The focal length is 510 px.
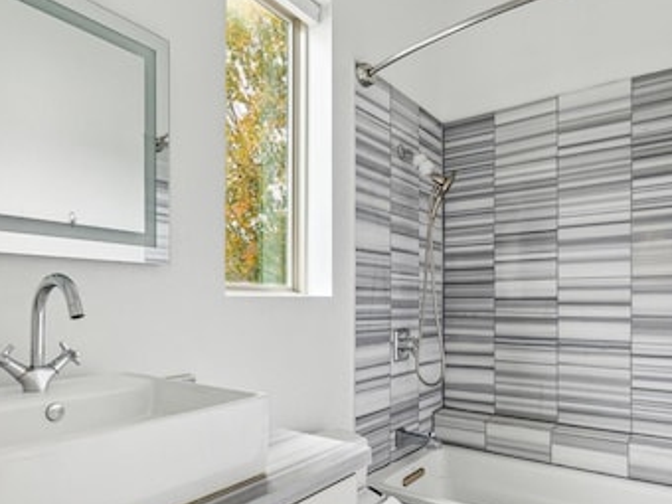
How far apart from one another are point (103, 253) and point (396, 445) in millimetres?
1586

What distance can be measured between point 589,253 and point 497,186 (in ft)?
1.77

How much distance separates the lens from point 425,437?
229 centimetres

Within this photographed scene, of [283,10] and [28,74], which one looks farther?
[283,10]

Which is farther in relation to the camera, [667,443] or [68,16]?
[667,443]

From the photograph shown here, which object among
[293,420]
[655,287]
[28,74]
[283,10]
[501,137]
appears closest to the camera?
[28,74]

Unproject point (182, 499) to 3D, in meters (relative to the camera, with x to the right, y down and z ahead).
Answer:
(-0.21, 0.34, 0.64)

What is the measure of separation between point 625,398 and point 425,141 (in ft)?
4.79

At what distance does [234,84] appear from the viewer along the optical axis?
161cm

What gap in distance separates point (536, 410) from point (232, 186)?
5.83 ft

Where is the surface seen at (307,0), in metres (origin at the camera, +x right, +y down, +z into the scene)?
(-0.11, -0.84, 1.85)

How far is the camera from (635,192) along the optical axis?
2.30m

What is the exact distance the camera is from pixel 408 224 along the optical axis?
2368 millimetres

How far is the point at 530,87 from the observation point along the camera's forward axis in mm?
2581

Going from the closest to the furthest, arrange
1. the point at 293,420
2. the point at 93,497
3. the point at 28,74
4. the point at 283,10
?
the point at 93,497 → the point at 28,74 → the point at 293,420 → the point at 283,10

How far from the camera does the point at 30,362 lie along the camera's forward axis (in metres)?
0.86

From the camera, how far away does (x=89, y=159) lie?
41.5 inches

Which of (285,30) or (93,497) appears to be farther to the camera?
(285,30)

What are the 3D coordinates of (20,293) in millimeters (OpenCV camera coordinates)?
(-600, 80, 909)

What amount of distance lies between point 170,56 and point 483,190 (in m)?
1.80

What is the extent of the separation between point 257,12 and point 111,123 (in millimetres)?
852

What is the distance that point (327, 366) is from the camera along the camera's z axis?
5.72 feet

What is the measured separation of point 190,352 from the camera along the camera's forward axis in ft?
4.02
